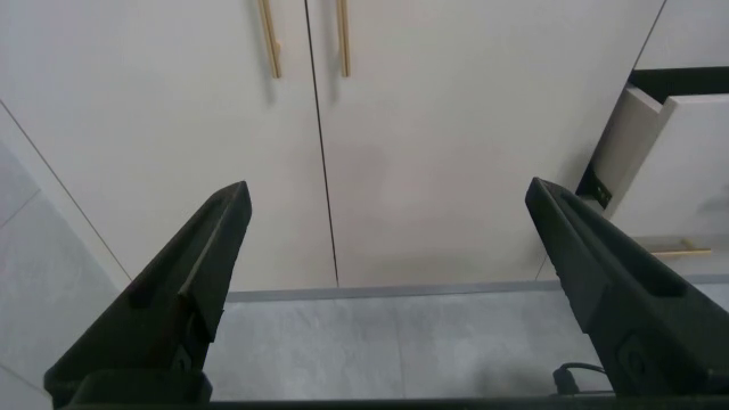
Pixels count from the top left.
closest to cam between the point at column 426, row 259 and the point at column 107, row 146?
The point at column 107, row 146
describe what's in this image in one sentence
A wrist or gripper camera view of white cabinet doors with thin brass-coloured handles above a grey floor, with an open drawer on the right and the black gripper fingers at either side.
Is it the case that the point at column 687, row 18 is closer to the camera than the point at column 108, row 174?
Yep
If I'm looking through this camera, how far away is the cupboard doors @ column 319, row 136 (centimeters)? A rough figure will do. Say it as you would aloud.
Fifty-two centimetres
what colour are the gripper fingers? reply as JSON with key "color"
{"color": "black"}
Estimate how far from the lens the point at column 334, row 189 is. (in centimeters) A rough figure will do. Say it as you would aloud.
Fifty-eight centimetres
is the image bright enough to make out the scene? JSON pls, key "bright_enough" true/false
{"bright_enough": true}
